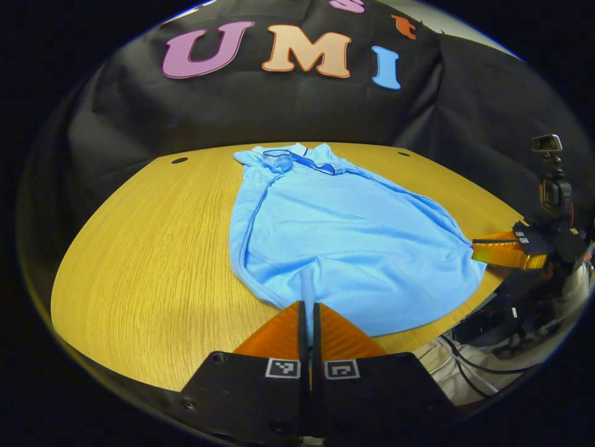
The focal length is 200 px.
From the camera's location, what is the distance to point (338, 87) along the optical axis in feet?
1.83

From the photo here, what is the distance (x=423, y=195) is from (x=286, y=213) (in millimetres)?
272

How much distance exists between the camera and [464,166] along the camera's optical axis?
2.000ft

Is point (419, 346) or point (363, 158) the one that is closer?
point (419, 346)

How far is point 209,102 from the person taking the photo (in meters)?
0.50

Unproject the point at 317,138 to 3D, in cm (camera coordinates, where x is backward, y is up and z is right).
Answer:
(-68.8, 36.8, 7.2)

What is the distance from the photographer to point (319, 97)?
22.67 inches

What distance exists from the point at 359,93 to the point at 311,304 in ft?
2.65

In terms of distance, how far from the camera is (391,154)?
0.61m

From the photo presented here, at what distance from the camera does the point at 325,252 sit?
0.19 meters

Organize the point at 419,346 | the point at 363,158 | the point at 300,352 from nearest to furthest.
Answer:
1. the point at 300,352
2. the point at 419,346
3. the point at 363,158

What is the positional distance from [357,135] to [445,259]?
0.70m

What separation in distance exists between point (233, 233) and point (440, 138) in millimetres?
892

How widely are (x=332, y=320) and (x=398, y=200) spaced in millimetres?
256

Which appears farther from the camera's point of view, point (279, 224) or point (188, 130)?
point (188, 130)

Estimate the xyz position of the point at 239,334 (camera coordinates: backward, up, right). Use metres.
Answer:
(-0.120, -0.091, -0.044)

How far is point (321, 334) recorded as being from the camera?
0.10 meters

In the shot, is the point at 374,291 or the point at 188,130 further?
the point at 188,130

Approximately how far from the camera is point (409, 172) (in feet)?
1.45

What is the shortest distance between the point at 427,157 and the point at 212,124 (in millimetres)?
873

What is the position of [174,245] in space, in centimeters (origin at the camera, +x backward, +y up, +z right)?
(-19.6, -2.8, -14.2)

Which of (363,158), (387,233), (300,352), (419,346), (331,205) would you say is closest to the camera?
(300,352)

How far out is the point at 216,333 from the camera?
11.8cm
